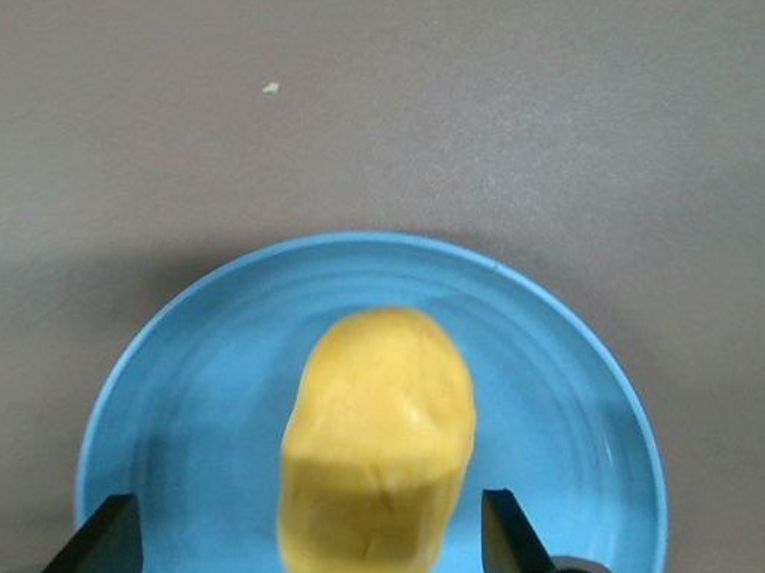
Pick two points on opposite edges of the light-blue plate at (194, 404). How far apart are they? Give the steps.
Actual size ≈ 18.8 cm
Opposite edges: (84, 442), (653, 442)
Apparent size = 653 − 84 = 569 px
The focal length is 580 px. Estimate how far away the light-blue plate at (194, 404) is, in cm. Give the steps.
Depth = focal length × actual size / apparent size = 580 × 18.8 / 569 = 19.2 cm
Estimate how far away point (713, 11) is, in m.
0.191
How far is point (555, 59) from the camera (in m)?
0.195
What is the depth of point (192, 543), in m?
0.214
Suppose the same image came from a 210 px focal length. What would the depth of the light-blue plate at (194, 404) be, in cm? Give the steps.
Depth = focal length × actual size / apparent size = 210 × 18.8 / 569 = 6.9 cm
